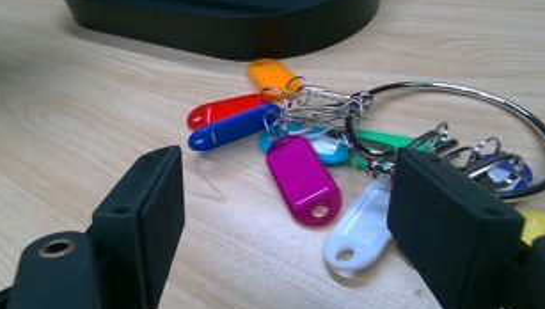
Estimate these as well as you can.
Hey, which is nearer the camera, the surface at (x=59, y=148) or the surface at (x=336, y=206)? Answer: surface at (x=336, y=206)
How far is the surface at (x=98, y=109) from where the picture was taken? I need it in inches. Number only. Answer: 9.2
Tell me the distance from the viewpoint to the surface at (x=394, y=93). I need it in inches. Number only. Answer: 8.0
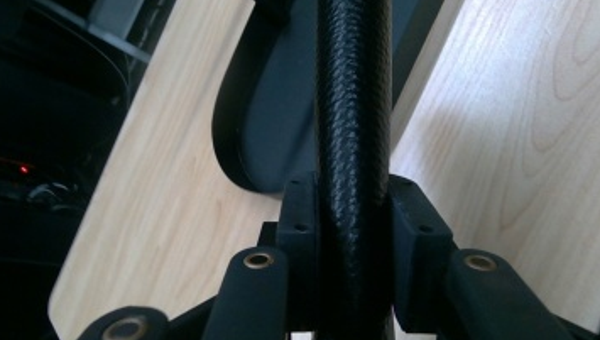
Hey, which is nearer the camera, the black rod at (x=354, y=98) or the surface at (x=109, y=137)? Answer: black rod at (x=354, y=98)
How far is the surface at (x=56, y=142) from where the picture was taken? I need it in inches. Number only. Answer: 60.6
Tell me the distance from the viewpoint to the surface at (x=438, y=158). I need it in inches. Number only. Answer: 8.8
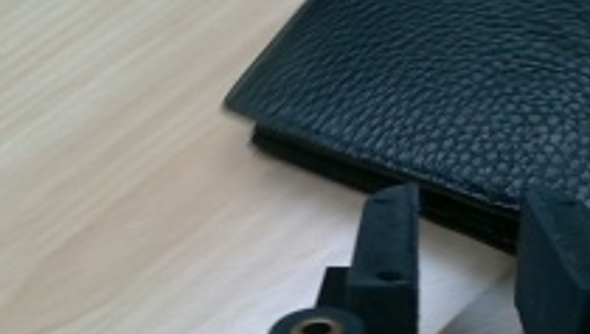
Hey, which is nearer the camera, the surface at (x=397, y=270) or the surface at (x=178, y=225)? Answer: surface at (x=397, y=270)
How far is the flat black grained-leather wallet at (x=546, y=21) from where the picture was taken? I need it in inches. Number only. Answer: 5.4
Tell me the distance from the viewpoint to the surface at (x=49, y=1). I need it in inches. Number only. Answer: 8.6
